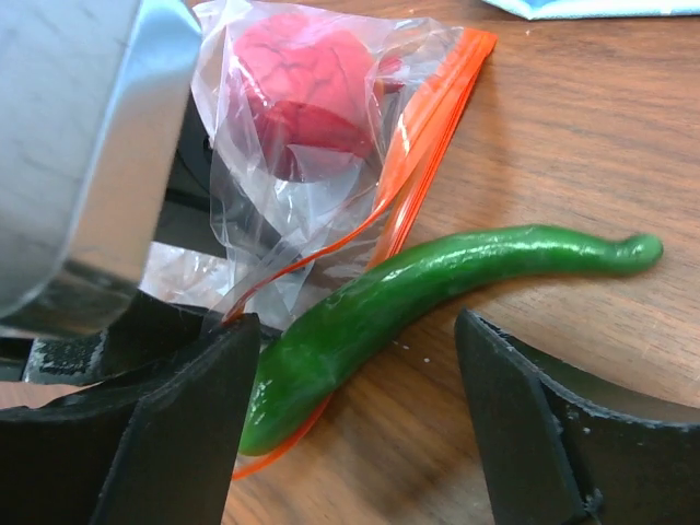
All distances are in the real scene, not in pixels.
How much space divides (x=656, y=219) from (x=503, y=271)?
4.7cm

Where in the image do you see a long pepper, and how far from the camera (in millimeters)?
(438, 284), 142 millimeters

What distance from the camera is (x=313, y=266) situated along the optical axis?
0.185 m

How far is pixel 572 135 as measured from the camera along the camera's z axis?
0.491 ft

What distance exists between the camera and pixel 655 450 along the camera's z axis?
5.1 cm

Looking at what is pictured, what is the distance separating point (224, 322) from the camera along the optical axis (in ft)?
0.441

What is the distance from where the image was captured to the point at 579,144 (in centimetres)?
14.7

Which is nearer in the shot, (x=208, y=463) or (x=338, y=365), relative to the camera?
(x=208, y=463)

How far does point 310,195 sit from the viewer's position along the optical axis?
7.17 inches

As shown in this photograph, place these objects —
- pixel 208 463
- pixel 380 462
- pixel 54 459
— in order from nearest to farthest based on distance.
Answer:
pixel 54 459
pixel 208 463
pixel 380 462

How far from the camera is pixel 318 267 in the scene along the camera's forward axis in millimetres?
185

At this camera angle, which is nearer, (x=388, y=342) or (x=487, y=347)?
(x=487, y=347)

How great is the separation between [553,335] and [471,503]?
0.060m

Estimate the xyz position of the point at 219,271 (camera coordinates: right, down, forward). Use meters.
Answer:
(-0.069, 0.001, 0.211)

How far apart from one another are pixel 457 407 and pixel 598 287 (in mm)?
60

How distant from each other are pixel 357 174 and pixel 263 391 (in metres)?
0.096

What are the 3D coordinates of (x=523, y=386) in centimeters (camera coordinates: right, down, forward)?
(3.5, 2.5, 9.0)

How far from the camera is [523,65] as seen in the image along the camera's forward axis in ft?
0.550
